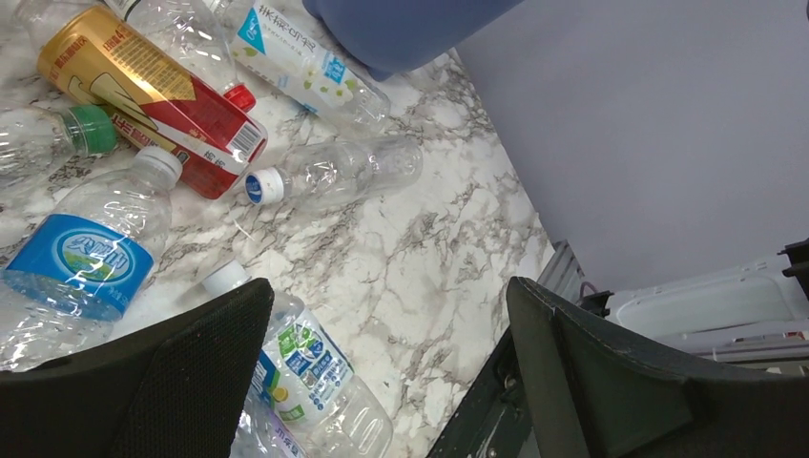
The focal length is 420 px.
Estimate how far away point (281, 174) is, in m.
0.364
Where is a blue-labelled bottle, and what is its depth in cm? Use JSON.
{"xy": [74, 274], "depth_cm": 22.6}
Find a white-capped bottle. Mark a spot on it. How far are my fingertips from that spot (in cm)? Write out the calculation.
Where the fingertips would meet: pixel (388, 285), depth ≈ 14.9 cm
White-capped bottle: pixel (307, 384), depth ≈ 30.2 cm
Forward = object depth - fingertip depth = 30.2 - 14.9 = 15.3 cm
Right of the fingertips ≈ -6.7 cm
Down from the fingertips ≈ 9.1 cm
Total distance = √(forward² + right² + down²) = √(15.3² + (-6.7)² + 9.1²) = 19.0 cm
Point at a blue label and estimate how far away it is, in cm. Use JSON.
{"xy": [251, 29], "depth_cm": 37.5}
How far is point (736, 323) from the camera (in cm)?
44.8
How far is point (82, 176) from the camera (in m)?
0.294
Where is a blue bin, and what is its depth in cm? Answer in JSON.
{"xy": [394, 33], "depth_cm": 49.0}
